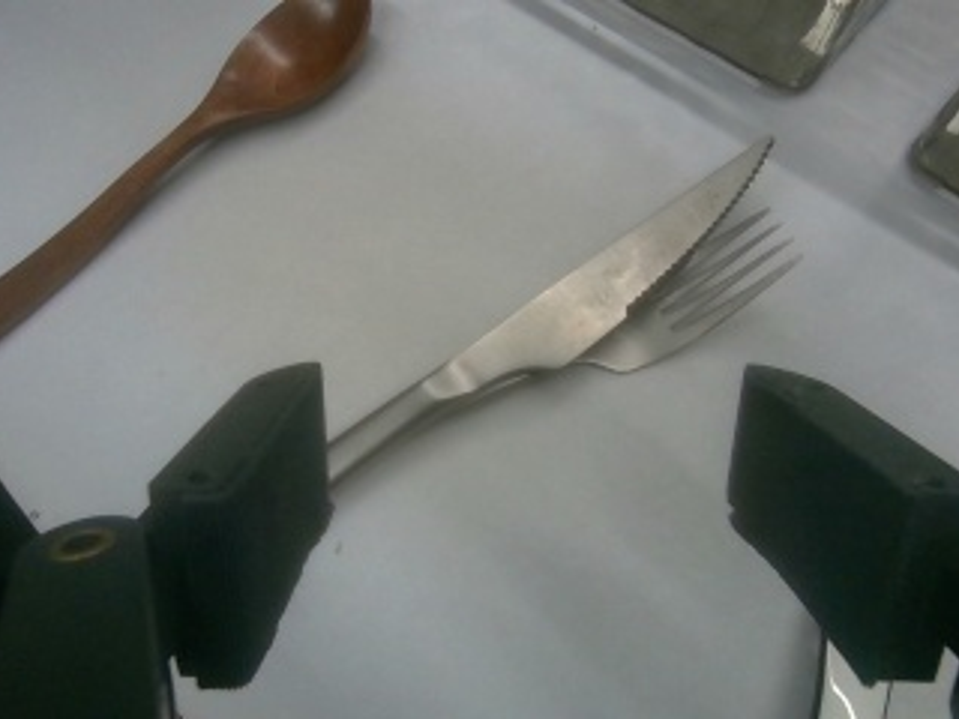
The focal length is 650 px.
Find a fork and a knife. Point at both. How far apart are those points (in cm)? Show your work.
Fork: pixel (729, 274), depth ≈ 20.0 cm
Knife: pixel (579, 310), depth ≈ 18.5 cm
Offset across the image ≈ 5.0 cm
Depth offset = 20.0 − 18.5 = 1.5 cm
Straight-line distance = √(offset across the image² + depth offset²) = √(5.0² + 1.5²) = 5.2 cm
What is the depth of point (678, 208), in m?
0.190
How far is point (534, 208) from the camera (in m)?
0.214
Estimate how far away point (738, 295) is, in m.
0.197
